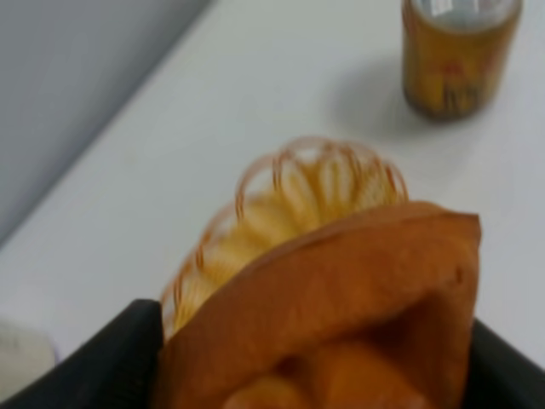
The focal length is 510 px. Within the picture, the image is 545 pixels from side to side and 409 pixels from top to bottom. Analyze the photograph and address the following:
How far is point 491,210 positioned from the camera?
1.082 feet

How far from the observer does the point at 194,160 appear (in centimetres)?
40.7

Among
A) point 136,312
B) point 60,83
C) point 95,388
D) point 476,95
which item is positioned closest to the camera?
point 95,388

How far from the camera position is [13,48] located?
380 mm

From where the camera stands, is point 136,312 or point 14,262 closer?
point 136,312

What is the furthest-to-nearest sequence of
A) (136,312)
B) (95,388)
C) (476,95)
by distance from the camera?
1. (476,95)
2. (136,312)
3. (95,388)

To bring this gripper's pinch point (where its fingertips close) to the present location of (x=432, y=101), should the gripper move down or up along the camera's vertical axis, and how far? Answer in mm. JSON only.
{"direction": "up", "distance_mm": 99}

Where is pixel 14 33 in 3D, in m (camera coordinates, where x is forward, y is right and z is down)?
(0.376, -0.190, -0.125)

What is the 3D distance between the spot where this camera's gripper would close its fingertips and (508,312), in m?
0.220

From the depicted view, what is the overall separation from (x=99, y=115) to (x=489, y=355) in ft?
1.451

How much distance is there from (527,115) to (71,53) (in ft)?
1.141

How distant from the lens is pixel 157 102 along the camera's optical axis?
1.441 ft

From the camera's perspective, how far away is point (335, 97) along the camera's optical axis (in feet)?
1.306

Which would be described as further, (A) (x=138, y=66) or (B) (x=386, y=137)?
(A) (x=138, y=66)

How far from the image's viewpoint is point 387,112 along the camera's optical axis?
38.1cm

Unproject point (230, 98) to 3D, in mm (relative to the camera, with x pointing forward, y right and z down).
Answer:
(423, -39, -89)

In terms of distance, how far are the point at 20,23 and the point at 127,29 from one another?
100 millimetres

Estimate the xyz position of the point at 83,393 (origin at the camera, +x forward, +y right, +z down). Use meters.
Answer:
(0.081, -0.030, 0.029)

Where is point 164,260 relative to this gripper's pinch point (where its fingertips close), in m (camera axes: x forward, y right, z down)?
(0.252, -0.085, 0.009)

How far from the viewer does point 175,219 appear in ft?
1.275

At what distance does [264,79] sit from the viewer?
0.423 meters

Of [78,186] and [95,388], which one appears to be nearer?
[95,388]

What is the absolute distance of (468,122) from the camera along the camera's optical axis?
359 mm

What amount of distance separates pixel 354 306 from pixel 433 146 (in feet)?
0.971

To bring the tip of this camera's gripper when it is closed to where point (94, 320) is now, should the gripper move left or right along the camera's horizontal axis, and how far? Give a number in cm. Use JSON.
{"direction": "left", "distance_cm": 13.3}

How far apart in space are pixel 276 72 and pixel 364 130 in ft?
0.314

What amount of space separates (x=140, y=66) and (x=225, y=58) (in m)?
0.094
